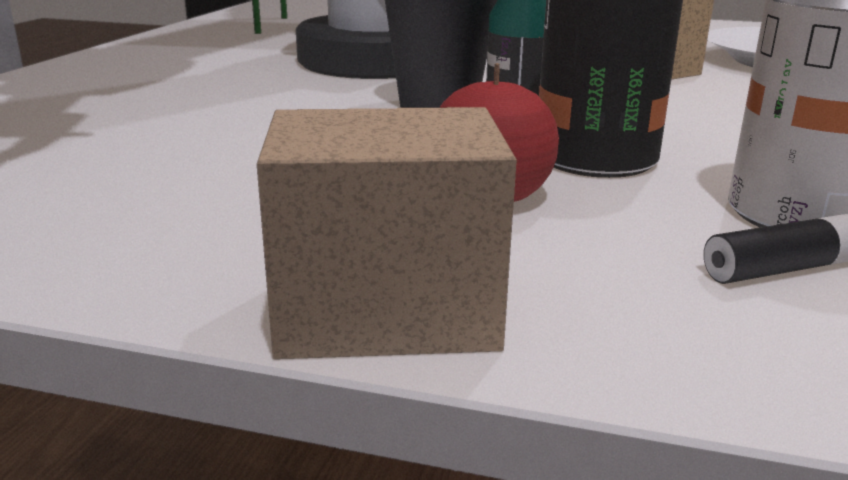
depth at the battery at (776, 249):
0.318 metres.
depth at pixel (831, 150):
0.342 metres.
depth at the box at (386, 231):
0.251 metres.
